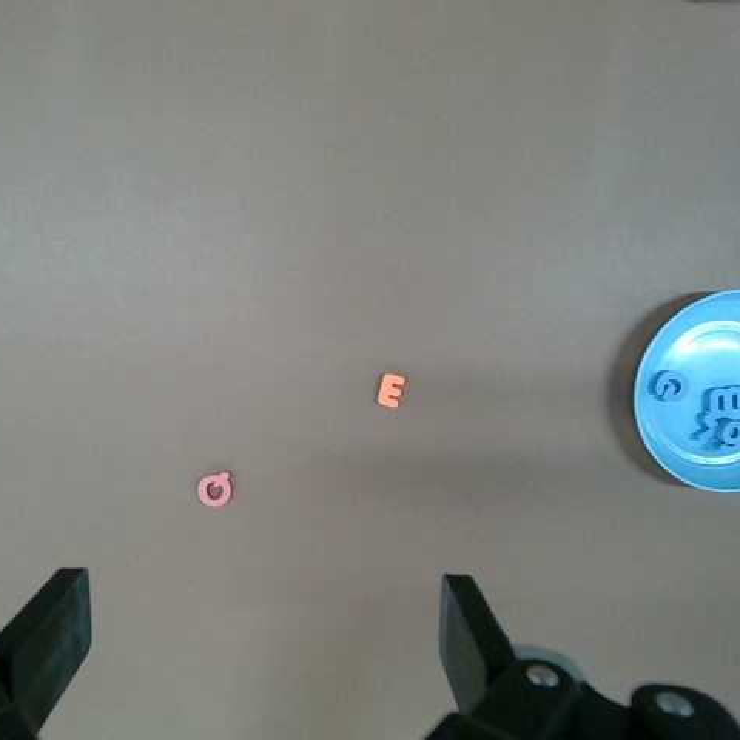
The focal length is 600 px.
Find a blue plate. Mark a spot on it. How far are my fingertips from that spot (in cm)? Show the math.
Where the fingertips would meet: pixel (266, 602), depth ≈ 16.4 cm
Blue plate: pixel (716, 370), depth ≈ 59.2 cm
Ahead = object depth - fingertip depth = 59.2 - 16.4 = 42.8 cm
Right of the fingertips ≈ 42.2 cm
Down from the fingertips ≈ -6.8 cm
Total distance = √(ahead² + right² + down²) = √(42.8² + 42.2² + (-6.8)²) = 60.5 cm
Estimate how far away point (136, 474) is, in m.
0.607
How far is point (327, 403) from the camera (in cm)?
60.0
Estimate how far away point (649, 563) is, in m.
0.620
